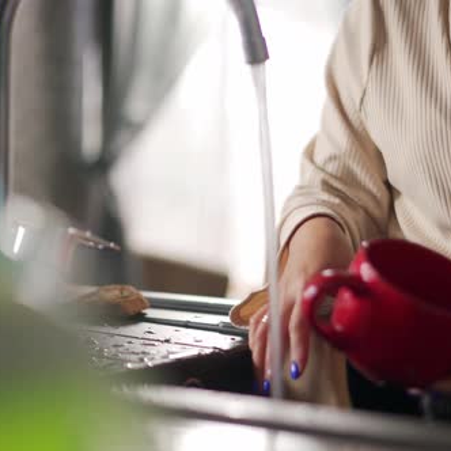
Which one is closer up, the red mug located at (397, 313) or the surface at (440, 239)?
That would be the red mug located at (397, 313).
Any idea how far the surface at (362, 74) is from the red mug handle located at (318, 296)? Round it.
About 53 cm, straight-line.
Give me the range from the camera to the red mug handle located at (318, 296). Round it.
It's about 103 cm away.
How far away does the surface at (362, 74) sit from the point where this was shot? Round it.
Its depth is about 152 cm.
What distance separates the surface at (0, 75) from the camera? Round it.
Somewhere near 134 cm.
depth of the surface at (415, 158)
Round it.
143 cm from the camera.
